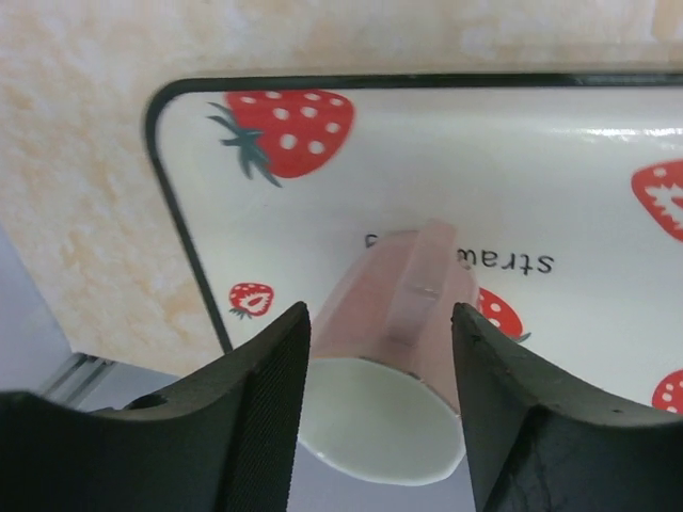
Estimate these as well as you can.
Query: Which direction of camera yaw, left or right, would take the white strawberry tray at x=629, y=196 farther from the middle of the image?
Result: left
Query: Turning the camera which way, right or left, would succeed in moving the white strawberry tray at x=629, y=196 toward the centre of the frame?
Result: right
